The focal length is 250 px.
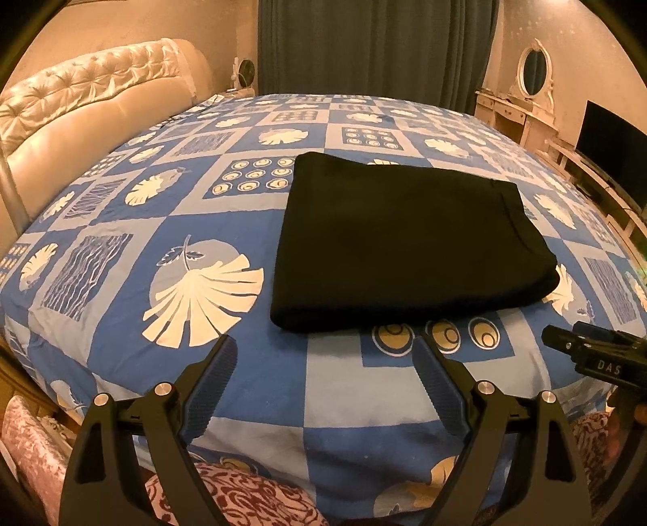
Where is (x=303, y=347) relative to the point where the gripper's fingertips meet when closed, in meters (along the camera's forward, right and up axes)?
(0.041, -0.014, -0.020)

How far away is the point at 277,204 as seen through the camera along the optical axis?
0.305 metres

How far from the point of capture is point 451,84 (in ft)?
6.579

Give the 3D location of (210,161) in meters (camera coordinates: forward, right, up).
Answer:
(0.436, -0.232, 0.225)

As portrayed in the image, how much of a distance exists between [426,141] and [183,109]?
4.301 feet

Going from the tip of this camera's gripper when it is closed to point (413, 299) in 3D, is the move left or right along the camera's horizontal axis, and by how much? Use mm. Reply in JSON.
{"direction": "right", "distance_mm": 62}

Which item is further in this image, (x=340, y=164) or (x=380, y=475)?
(x=340, y=164)

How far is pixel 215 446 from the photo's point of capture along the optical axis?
0.121m

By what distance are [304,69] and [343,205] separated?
2.885 m

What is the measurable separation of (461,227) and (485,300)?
76mm

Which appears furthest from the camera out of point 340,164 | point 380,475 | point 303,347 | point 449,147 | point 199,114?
point 199,114

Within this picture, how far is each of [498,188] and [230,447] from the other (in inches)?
14.91

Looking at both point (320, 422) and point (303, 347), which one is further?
point (303, 347)

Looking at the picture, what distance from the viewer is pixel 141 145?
0.629 m

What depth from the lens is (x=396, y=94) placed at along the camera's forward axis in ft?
7.310

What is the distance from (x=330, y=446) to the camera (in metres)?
0.126

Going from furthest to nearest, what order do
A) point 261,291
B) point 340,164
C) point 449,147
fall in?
point 449,147, point 340,164, point 261,291

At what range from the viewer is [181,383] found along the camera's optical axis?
2.78 inches

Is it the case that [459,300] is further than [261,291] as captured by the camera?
No

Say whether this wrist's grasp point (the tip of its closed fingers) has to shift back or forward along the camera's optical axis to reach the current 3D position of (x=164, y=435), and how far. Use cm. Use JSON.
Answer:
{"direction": "back", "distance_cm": 8.5}

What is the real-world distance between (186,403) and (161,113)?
140.9 cm

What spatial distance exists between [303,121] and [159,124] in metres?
0.778

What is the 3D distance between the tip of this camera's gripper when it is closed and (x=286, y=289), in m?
0.049

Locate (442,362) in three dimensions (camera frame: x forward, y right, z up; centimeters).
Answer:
(8.2, 4.5, -3.5)

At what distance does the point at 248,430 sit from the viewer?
5.12 inches

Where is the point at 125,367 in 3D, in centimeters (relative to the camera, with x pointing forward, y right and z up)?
(14.6, -16.6, -8.0)

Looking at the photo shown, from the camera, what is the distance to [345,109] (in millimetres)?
818
